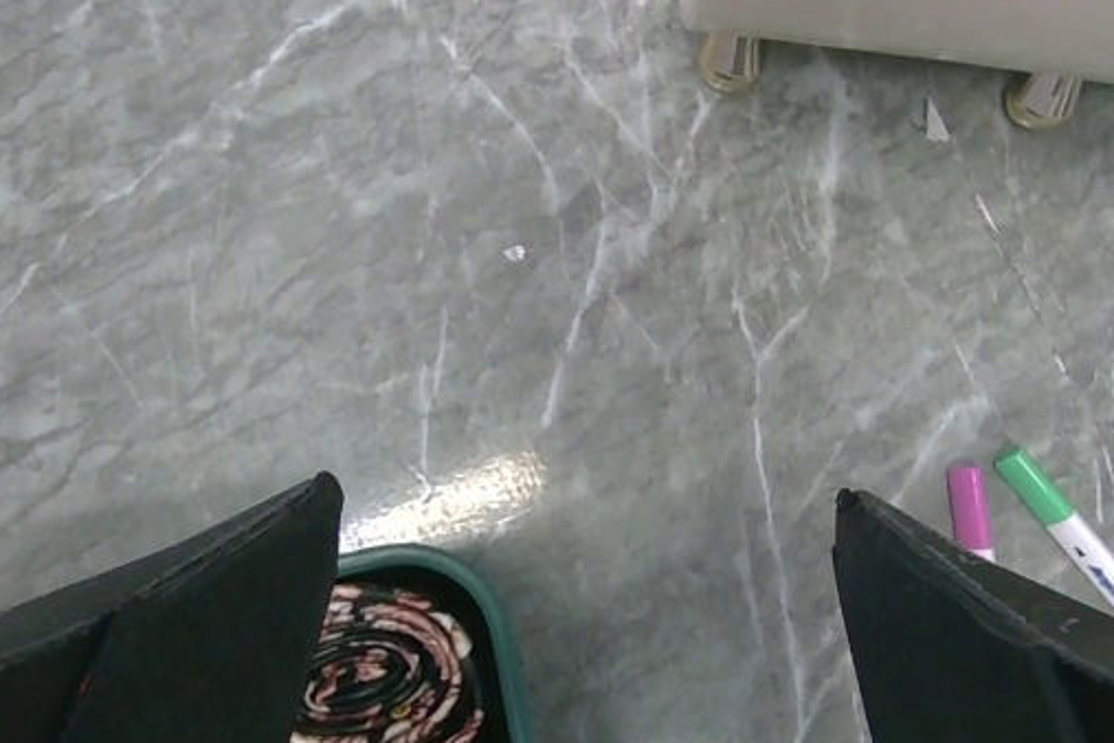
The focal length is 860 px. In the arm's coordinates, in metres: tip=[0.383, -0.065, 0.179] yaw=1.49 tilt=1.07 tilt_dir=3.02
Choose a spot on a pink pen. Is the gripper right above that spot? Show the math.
Pink pen: at (965, 475)
Going straight down, the gripper lands at: (576, 538)
Offset right in the image ≈ 0.144 m
Offset up in the image ≈ 0.024 m
Image right, in the arm's axes = (cos(yaw), sin(yaw)) = (cos(1.49), sin(1.49)) = (0.081, 0.997)
Image up, in the arm's axes = (-sin(yaw), cos(yaw)) = (-0.997, 0.081)
Move = offset right * image right + offset up * image up = 0.144 * (0.081, 0.997) + 0.024 * (-0.997, 0.081) = (-0.012, 0.146) m
Goal = tip + move = (0.383, -0.065) + (-0.012, 0.146) = (0.371, 0.081) m
Length of the move = sqrt((-0.012)^2 + 0.146^2) = 0.146 m
Lined up (within 0.02 m)? 0.146 >= 0.02, so no
